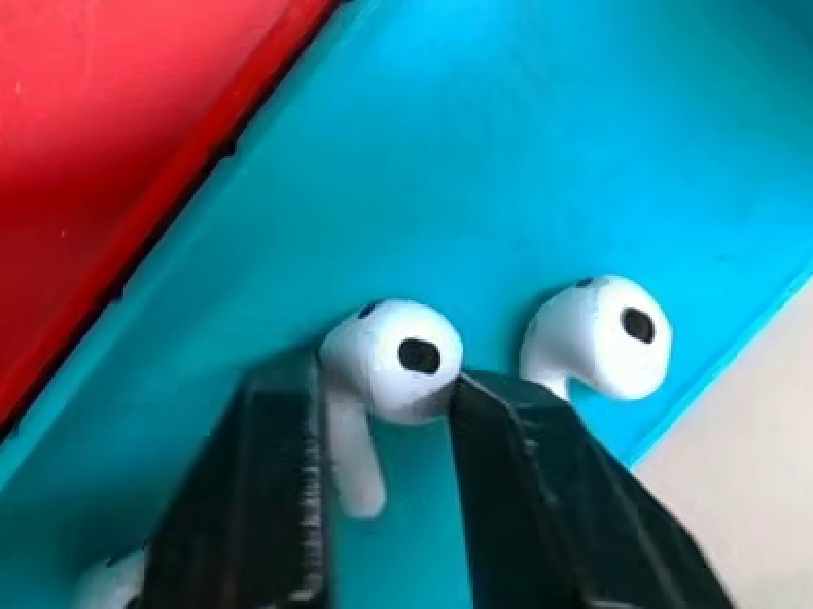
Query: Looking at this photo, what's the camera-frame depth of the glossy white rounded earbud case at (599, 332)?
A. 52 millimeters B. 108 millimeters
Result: B
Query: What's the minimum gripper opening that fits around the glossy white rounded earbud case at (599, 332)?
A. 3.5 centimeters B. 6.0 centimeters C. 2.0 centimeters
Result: C
